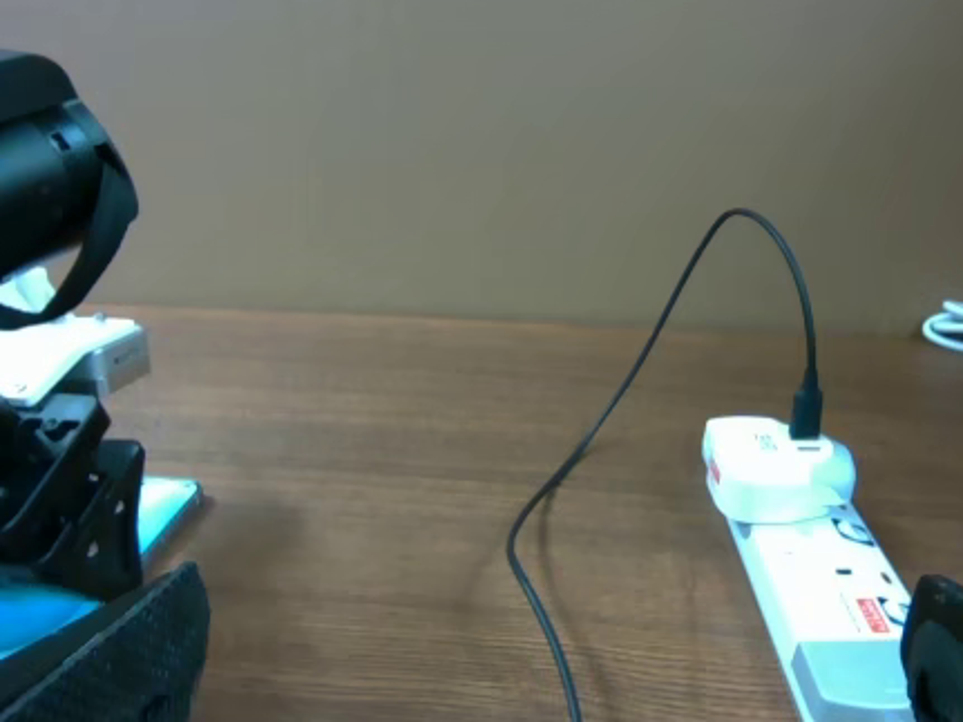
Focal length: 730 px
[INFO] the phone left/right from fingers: Left 23.5 cm.
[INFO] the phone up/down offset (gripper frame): Down 15.9 cm.
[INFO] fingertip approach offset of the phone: 15.6 cm.
